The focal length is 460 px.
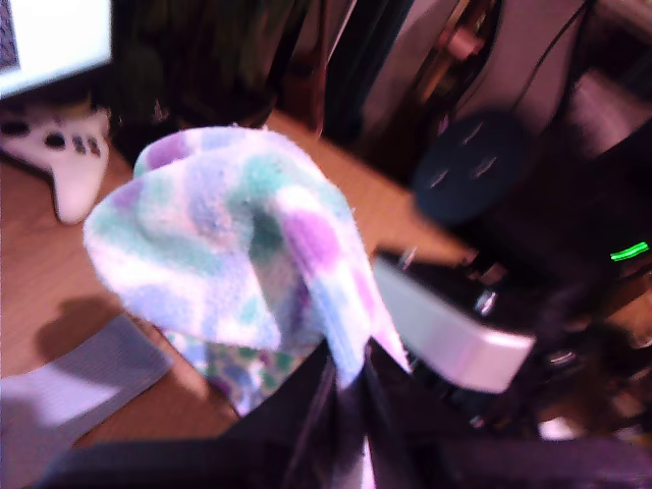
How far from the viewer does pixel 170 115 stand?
0.62 meters

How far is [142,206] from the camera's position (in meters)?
0.14

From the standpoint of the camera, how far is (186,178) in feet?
0.44

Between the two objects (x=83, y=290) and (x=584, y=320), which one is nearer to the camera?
(x=584, y=320)

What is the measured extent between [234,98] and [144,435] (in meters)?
0.48

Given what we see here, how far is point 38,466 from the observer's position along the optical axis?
338mm

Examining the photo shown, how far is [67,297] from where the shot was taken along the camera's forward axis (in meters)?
0.43

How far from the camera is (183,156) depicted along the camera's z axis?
13.8 cm

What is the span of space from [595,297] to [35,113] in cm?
54.9

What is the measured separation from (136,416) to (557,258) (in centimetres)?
35.1

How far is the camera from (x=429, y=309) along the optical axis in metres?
0.18

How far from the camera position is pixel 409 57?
1.97m

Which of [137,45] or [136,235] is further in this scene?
[137,45]

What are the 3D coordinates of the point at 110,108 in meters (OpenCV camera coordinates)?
(-0.271, -0.173, 0.565)

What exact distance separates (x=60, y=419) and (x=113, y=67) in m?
0.35

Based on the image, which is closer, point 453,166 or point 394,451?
point 394,451

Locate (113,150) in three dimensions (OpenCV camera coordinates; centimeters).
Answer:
(-26.8, -12.2, 56.5)
